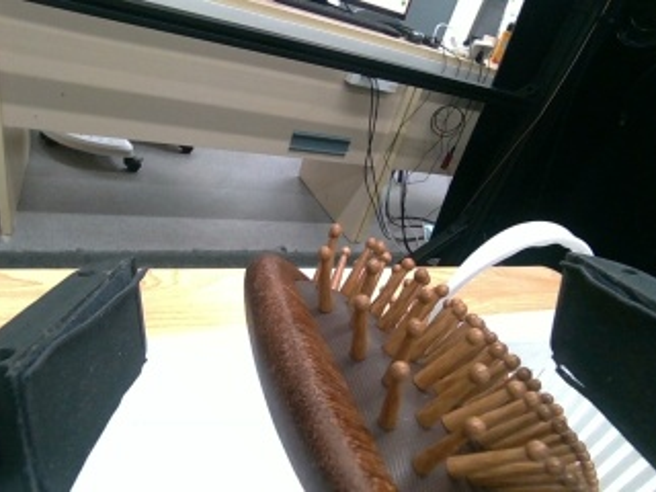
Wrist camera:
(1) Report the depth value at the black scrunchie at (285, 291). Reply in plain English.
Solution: I can't see the black scrunchie here.
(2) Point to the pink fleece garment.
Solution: I don't see any pink fleece garment in this image.
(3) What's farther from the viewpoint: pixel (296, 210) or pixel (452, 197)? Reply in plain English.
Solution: Pixel (296, 210).
